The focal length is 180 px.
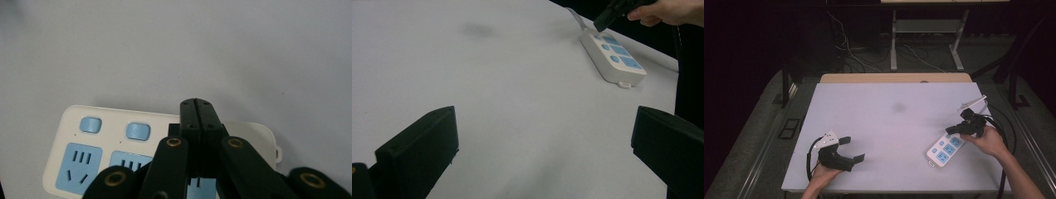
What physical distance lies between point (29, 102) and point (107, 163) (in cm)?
15.0

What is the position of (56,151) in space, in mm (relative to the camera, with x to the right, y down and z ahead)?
(-96, 42, 144)

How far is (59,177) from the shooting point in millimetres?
136

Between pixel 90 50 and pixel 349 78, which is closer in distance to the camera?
pixel 349 78

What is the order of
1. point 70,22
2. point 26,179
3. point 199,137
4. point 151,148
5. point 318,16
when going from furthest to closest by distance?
point 70,22 > point 26,179 > point 318,16 > point 151,148 > point 199,137

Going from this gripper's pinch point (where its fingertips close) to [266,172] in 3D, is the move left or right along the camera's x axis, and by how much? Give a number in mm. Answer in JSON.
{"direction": "right", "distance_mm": 18}

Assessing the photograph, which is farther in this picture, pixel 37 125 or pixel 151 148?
pixel 37 125

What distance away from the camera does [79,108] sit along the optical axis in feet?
0.497

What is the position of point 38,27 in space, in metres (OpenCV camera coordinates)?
(-0.187, -0.099, 0.245)

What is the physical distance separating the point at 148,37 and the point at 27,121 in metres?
0.165

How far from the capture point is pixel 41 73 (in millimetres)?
217

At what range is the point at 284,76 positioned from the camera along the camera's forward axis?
14.5 cm

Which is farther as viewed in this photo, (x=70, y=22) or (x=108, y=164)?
(x=70, y=22)

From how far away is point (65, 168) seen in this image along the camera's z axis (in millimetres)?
137

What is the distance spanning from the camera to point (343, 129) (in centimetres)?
12.4

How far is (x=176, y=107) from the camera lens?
16.0 cm

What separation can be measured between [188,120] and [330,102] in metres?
0.118

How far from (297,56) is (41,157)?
256 mm

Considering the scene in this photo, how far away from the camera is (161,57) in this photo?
18.0cm

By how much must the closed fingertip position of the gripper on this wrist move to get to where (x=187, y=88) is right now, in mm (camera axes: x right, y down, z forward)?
(2, -17, 51)

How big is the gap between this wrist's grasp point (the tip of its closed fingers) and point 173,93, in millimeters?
55

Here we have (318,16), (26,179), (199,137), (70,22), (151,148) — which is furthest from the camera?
(70,22)

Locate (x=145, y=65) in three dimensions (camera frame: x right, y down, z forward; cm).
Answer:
(-3.1, -3.4, 18.2)

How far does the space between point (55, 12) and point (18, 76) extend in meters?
0.098

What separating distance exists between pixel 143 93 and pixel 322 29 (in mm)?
163

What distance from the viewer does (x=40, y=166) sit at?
17.9 centimetres

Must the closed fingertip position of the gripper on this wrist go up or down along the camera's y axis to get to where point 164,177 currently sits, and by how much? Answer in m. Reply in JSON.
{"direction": "down", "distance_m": 0.017}
